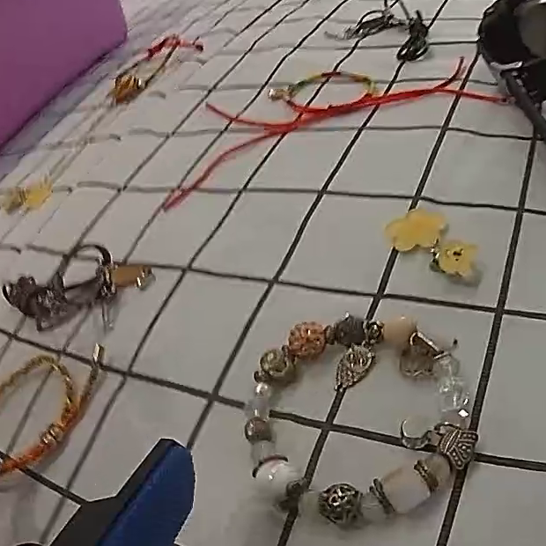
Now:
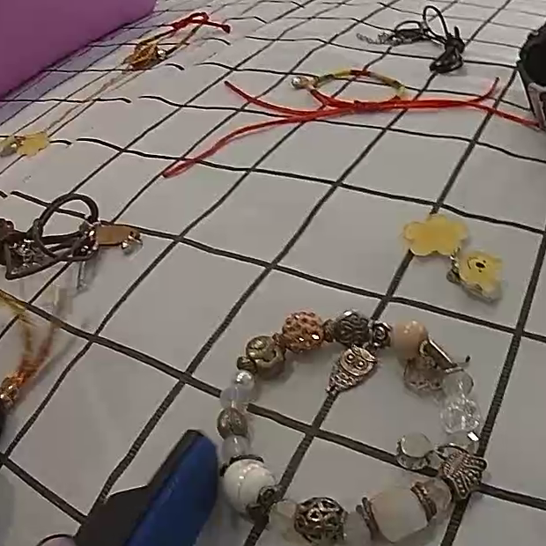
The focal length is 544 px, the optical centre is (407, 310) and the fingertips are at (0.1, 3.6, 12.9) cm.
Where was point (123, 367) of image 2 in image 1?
[158, 396]
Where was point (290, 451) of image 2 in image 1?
[310, 447]
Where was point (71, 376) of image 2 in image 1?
[114, 410]
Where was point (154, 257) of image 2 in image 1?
[168, 290]
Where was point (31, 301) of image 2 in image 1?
[64, 348]
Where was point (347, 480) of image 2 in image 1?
[360, 465]
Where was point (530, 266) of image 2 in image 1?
[506, 245]
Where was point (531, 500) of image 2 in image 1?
[521, 463]
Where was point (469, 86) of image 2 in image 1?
[436, 70]
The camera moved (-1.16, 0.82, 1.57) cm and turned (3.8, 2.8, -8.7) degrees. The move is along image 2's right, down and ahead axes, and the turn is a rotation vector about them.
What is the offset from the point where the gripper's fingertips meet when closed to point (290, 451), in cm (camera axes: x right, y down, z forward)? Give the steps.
Match in image 1: (310, 447)
Lens distortion: small
Corrected for the turn = (310, 447) rotated by (-3.8, -2.8, 8.7) degrees = (257, 469)
Shift in x = 257 − 290 = -33 px
Pixels from centre = 257 − 407 = -150 px
Depth = (focal length × move right − pixels from centre × move ahead) / shift = (544 × (-1.16) − (-150) × 1.57) / (-33) = (-631.04 − (-235.5)) / (-33) = -395.54 / (-33) = 12.0 cm
Right of the camera ≈ -2.7 cm
Down from the camera ≈ 3.3 cm
Offset = (right, down, depth) − fingertips = (-2.7, 3.3, 12.0) − (0.1, 3.6, 12.9) = (-2.8, -0.3, -0.9) cm
Between the fingers? maybe
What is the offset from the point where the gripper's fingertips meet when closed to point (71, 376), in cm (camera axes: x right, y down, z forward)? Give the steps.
Match in image 1: (114, 410)
Lens distortion: too large to triangulate
Depth by eye ≈ 13.3 cm
Right of the camera ≈ -9.6 cm
Down from the camera ≈ 1.9 cm
Offset = (right, down, depth) − fingertips = (-9.6, 1.9, 13.3) − (0.1, 3.6, 12.9) = (-9.7, -1.7, 0.4) cm
Between the fingers? no
